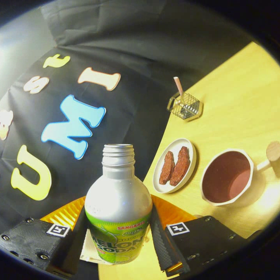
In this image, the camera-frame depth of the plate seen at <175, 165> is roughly 33 centimeters.
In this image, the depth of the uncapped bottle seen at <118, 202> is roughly 9 centimeters.
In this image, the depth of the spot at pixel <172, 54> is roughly 58 centimeters.
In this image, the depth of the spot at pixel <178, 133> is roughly 47 centimeters.
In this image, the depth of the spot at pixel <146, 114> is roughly 69 centimeters.
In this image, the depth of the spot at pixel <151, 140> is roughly 66 centimeters.
